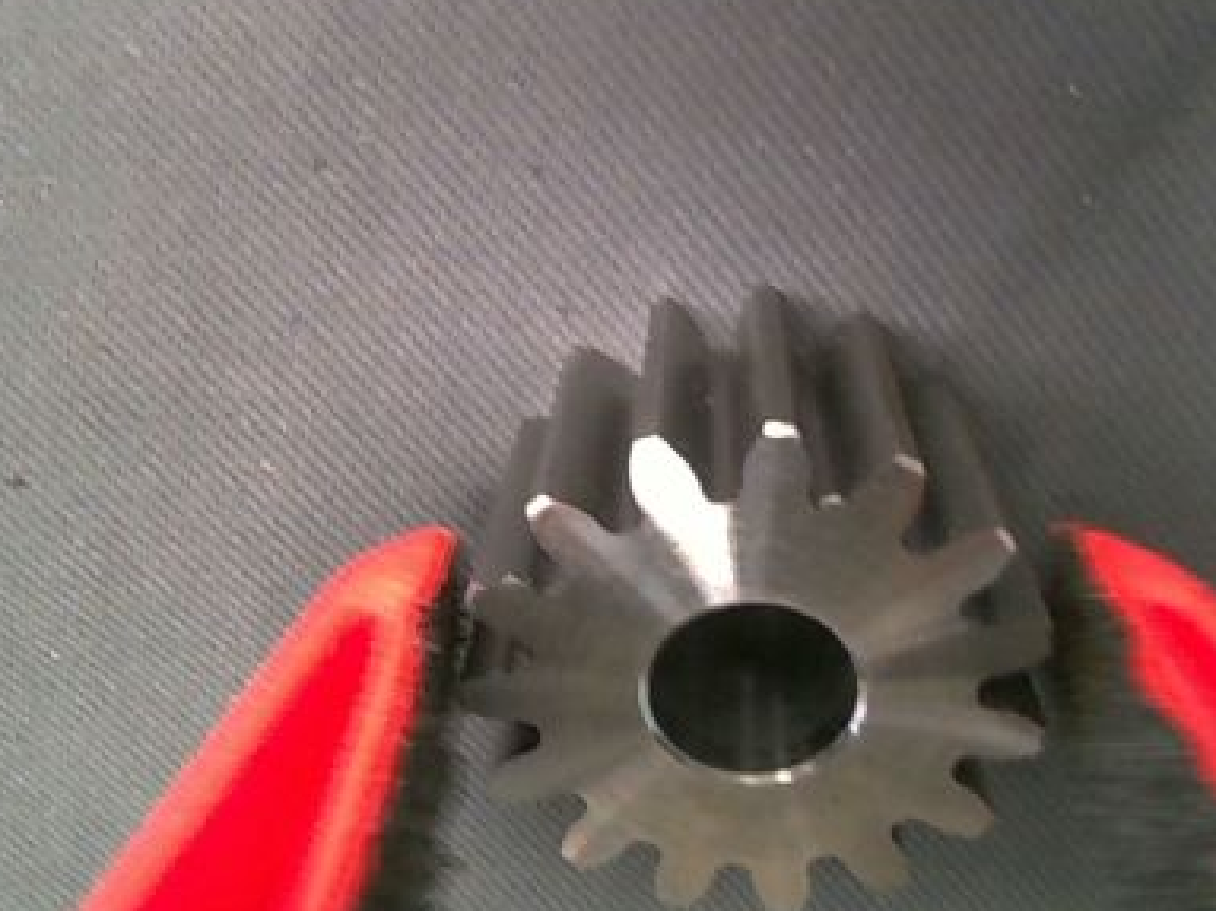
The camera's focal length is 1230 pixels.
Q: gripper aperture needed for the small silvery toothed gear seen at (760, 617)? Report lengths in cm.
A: around 3.8 centimetres
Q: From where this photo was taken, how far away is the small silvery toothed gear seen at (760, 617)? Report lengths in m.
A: around 0.088 metres
